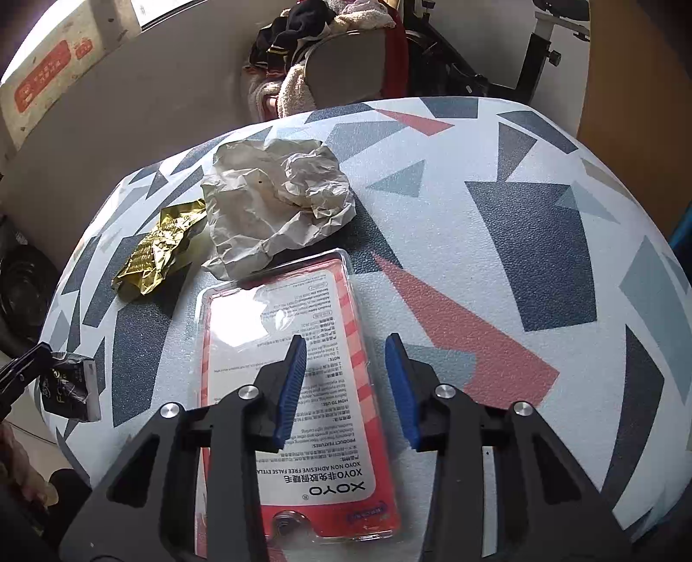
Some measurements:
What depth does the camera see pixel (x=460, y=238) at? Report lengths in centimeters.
17.1 centimeters
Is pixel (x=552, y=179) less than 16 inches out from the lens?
yes
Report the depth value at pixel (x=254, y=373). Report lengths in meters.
0.137 meters
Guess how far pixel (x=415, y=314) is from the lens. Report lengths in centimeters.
14.6 centimeters
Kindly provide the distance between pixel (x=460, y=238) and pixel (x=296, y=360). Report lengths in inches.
5.3 inches
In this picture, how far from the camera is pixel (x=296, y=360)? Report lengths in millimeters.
103 millimeters
